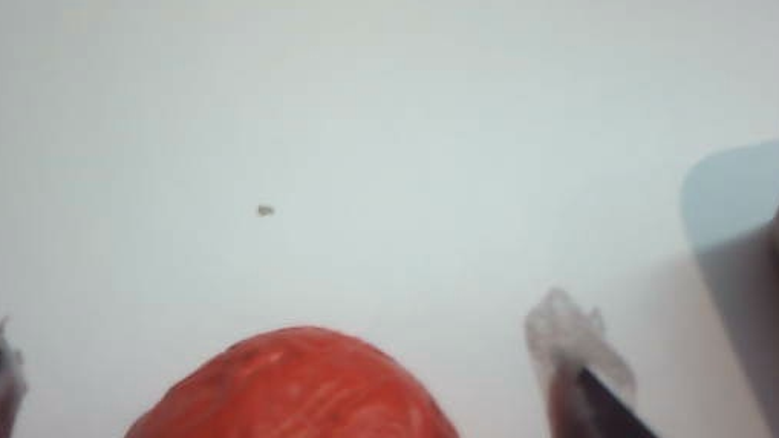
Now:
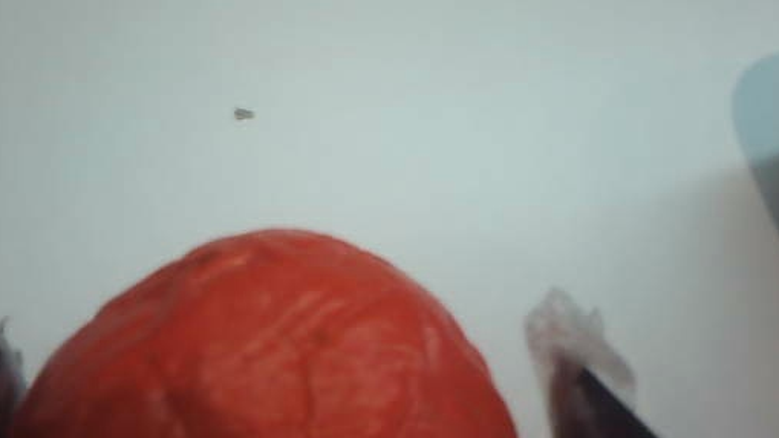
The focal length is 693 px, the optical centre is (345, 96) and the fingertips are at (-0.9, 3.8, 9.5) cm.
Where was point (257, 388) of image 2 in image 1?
out of view
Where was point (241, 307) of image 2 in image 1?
[277, 394]
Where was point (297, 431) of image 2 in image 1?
out of view
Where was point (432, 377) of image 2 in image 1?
out of view
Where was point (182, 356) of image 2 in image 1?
[238, 432]
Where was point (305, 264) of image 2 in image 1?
[322, 360]
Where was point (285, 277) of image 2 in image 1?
[308, 371]
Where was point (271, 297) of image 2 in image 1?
[299, 387]
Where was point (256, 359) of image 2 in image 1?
[290, 434]
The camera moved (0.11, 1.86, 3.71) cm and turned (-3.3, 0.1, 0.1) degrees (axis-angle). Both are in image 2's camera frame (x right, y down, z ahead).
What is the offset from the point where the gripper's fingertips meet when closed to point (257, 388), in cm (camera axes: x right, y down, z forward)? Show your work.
Same point in image 1: out of view, so can't triangulate
Depth by eye ≈ 8.0 cm
Right of the camera = (x − centre x) × depth ÷ focal length = (257 − 345) × 8.0 ÷ 693 = -1.0 cm
Down from the camera = (y − centre y) × depth ÷ focal length = (388 − 96) × 8.0 ÷ 693 = 3.4 cm
Offset = (right, down, depth) − fingertips = (-1.0, 3.4, 8.0) − (-0.9, 3.8, 9.5) = (-0.1, -0.4, -1.5) cm
Would closing now pinch that exact spot? maybe
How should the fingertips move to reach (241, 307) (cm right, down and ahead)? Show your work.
Same point in image 1: (277, 394)
Lens distortion: small
Corrected for the turn = (277, 394) rotated by (3.3, -0.1, -0.1) degrees = (278, 348)
Parallax in y = 348 − 307 = 41 px
Pixels from centre = 348 − 96 = 252 px
Depth = (focal length × move down − pixels from centre × move ahead) ÷ parallax = (693 × 1.86 − 252 × 3.71) ÷ 41 = (1288.98 − 934.92) ÷ 41 = 354.06 ÷ 41 = 8.6 cm
Right of the camera = (x − centre x) × depth ÷ focal length = (241 − 345) × 8.6 ÷ 693 = -1.3 cm
Down from the camera = (y − centre y) × depth ÷ focal length = (307 − 96) × 8.6 ÷ 693 = 2.6 cm
Offset = (right, down, depth) − fingertips = (-1.3, 2.6, 8.6) − (-0.9, 3.8, 9.5) = (-0.4, -1.2, -0.9) cm
Would closing now pinch that exact spot? maybe
